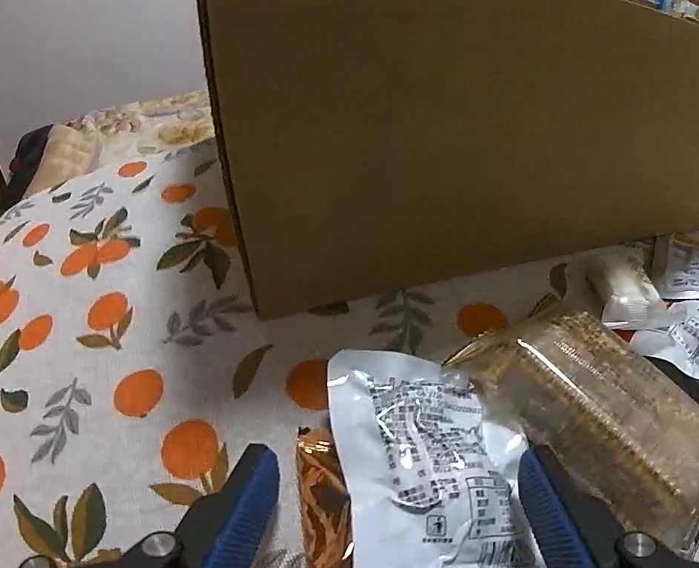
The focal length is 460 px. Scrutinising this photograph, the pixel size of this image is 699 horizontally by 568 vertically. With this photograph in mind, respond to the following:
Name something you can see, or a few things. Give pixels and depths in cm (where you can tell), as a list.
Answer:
- open cardboard box [479,138]: 13.9 cm
- silver pouch [434,510]: 9.5 cm
- clear cracker pack [606,428]
- orange foil packet [323,510]: 10.5 cm

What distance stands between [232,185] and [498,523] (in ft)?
0.385

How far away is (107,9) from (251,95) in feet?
6.386

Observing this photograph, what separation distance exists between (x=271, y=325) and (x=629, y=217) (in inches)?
6.77

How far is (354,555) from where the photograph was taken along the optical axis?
0.087m

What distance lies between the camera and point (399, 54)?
114mm

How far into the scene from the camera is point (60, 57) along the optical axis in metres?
1.460

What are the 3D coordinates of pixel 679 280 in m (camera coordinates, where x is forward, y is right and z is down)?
(0.171, 0.151, -0.006)

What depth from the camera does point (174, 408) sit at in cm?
14.4

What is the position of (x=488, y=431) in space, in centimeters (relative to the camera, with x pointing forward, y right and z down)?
(11.9, 3.9, 4.1)

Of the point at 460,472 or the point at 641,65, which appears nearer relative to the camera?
the point at 460,472

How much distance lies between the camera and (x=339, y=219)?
5.87 inches

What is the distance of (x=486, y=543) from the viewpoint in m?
0.094

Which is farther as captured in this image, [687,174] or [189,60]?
[189,60]

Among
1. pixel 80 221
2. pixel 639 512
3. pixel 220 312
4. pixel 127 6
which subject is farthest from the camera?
pixel 127 6

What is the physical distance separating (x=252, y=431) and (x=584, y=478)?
10.2 centimetres

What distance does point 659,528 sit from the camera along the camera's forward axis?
0.088 m

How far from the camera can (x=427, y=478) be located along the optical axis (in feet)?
0.333
